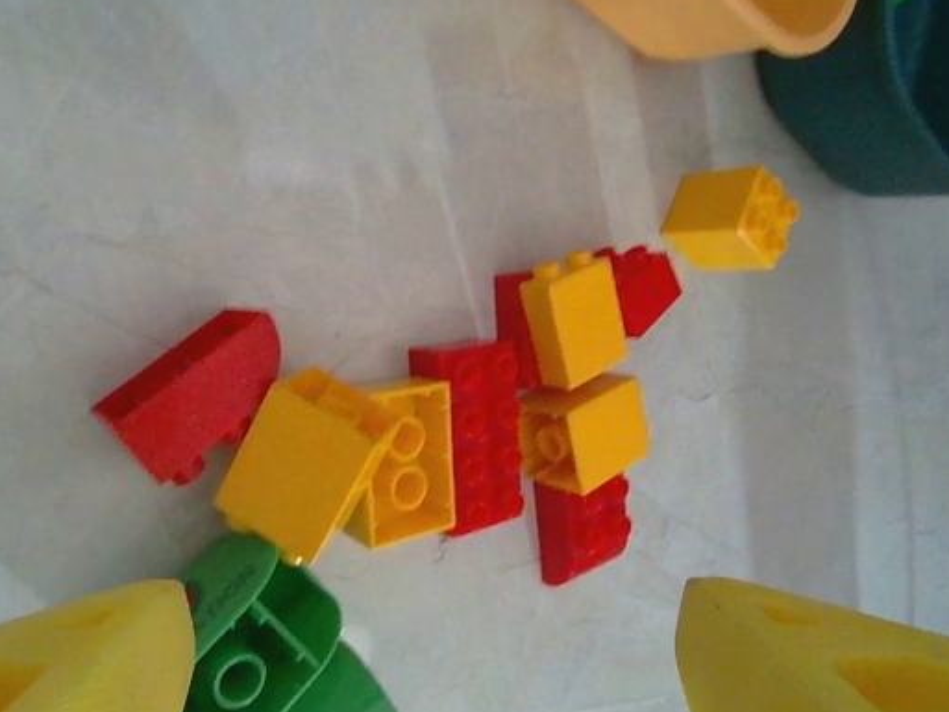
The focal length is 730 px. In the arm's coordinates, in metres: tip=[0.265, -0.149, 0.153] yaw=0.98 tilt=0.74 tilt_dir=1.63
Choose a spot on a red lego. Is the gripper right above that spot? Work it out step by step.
Red lego: at (193, 400)
Going straight down, the gripper lands at: (179, 477)
Error right in the picture: about 0.003 m
Error up in the picture: about 0.019 m
Picture right, in the arm's axes = (cos(yaw), sin(yaw)) = (cos(0.98), sin(0.98)) = (0.557, 0.830)
Picture up, in the arm's axes = (-sin(yaw), cos(yaw)) = (-0.830, 0.557)
Move = error right * picture right + error up * picture up = 0.003 * (0.557, 0.830) + 0.019 * (-0.830, 0.557) = (-0.014, 0.013) m
Goal = tip + move = (0.265, -0.149) + (-0.014, 0.013) = (0.251, -0.136) m
Length of the move = sqrt((-0.014)^2 + 0.013^2) = 0.019 m
Lined up (within 0.02 m)? 0.019 < 0.02, so yes
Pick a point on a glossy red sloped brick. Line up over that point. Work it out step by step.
Glossy red sloped brick: at (646, 280)
Going straight down, the gripper lands at: (179, 477)
Error right in the picture: about 0.171 m
Error up in the picture: about 0.052 m
Picture right, in the arm's axes = (cos(yaw), sin(yaw)) = (cos(0.98), sin(0.98)) = (0.557, 0.830)
Picture up, in the arm's axes = (-sin(yaw), cos(yaw)) = (-0.830, 0.557)
Move = error right * picture right + error up * picture up = 0.171 * (0.557, 0.830) + 0.052 * (-0.830, 0.557) = (0.052, 0.171) m
Goal = tip + move = (0.265, -0.149) + (0.052, 0.171) = (0.317, 0.022) m
Length of the move = sqrt(0.052^2 + 0.171^2) = 0.179 m
Lined up before moving (within 0.02 m)? 0.179 >= 0.02, so no
